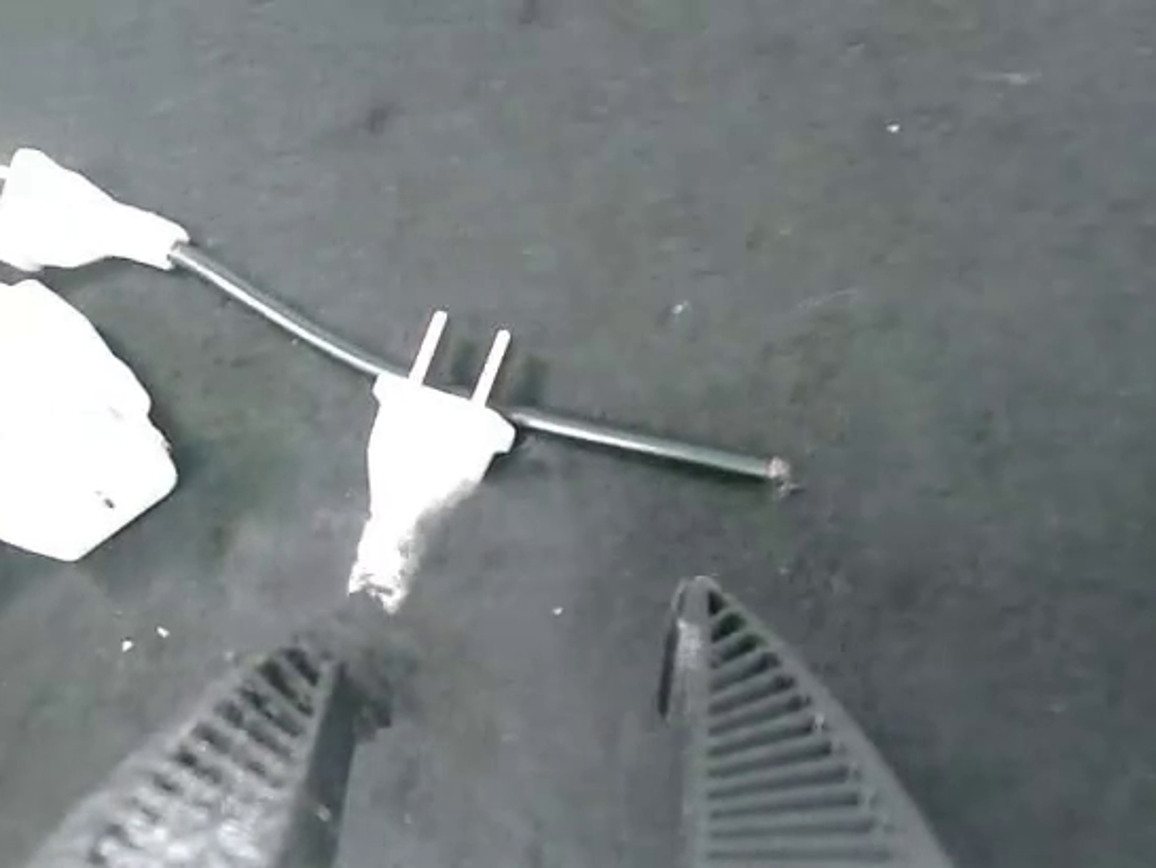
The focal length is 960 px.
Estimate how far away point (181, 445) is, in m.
0.193
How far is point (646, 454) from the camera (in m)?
0.164
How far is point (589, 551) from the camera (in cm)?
16.4
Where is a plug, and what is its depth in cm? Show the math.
Location: (53, 221)
Endpoints: (37, 270), (86, 178)
Size in the image = sqrt((86 - 37)^2 + (270 - 178)^2) = 104 px
Real size ≈ 2.2 cm
Distance = focal length * real size / size in the image = 960 * 2.2 / 104 = 20.3 cm
